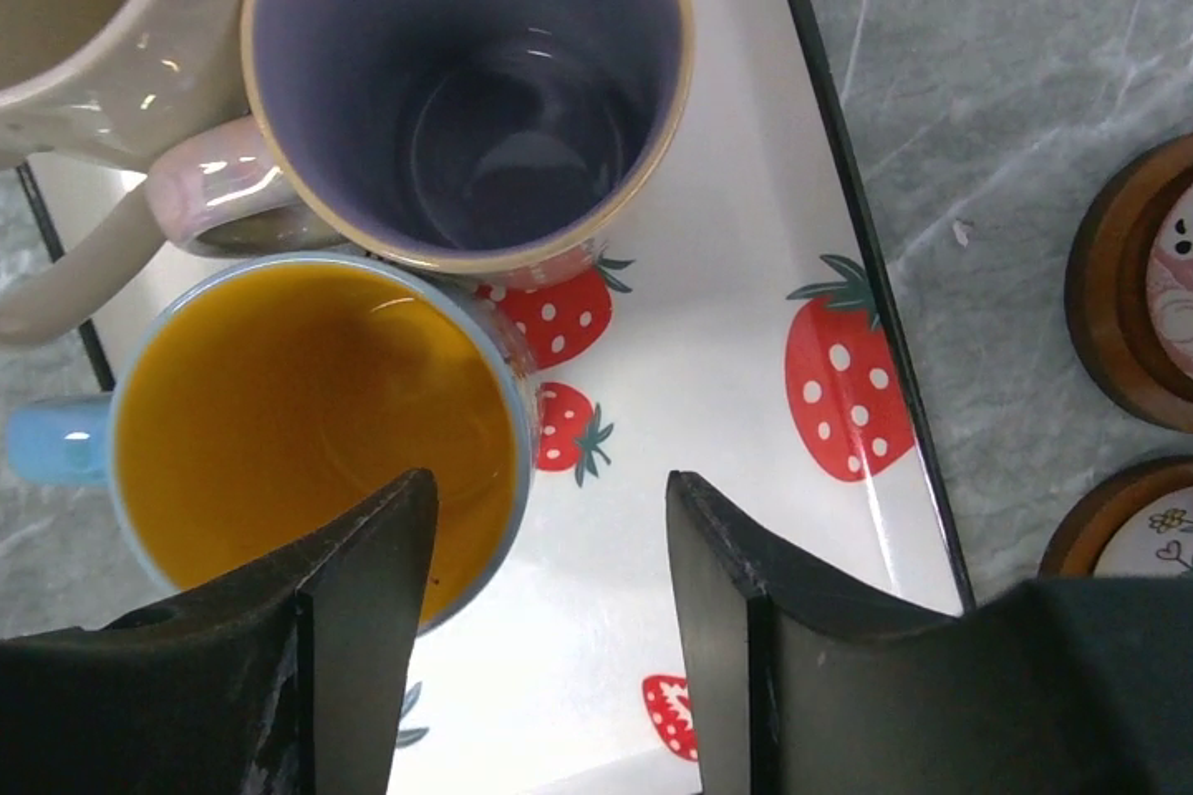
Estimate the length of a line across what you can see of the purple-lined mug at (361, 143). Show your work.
True size ≈ 10.2 cm
Edges: (186, 143), (668, 143)
Size in pixels = 668 - 186 = 482 px
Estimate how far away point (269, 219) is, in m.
0.17
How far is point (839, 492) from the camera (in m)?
0.26
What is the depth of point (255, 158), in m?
0.15
